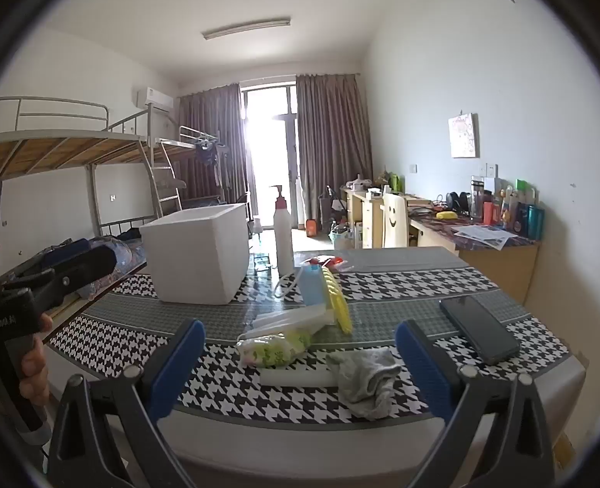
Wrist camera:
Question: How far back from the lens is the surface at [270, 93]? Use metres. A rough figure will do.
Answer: approx. 3.25 metres

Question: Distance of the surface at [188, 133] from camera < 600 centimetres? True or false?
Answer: true

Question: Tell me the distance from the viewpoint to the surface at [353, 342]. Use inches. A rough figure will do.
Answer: approx. 11 inches

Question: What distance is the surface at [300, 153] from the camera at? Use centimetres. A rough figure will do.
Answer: approx. 338 centimetres

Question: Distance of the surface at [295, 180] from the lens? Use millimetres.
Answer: approx. 3635 millimetres

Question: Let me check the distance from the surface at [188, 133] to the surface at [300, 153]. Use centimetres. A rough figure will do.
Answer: approx. 186 centimetres

